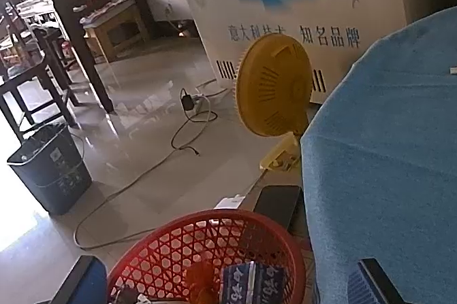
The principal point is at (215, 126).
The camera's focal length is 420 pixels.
Q1. From the gripper camera's point of view, where exactly is the yellow fan? Please answer with x, y, z in millimetres using the axes x right, y down, z forward.
A1. 158, -249, 1263

